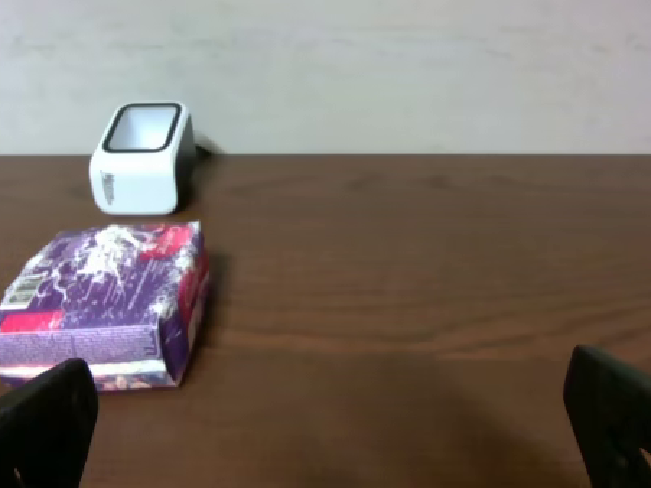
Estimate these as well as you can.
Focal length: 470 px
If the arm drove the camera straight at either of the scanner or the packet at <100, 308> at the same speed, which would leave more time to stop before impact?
the scanner

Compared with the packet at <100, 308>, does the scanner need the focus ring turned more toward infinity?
yes

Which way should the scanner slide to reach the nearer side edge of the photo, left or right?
left

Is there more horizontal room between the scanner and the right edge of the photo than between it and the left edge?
yes

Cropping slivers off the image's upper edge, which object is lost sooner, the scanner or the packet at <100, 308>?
the scanner

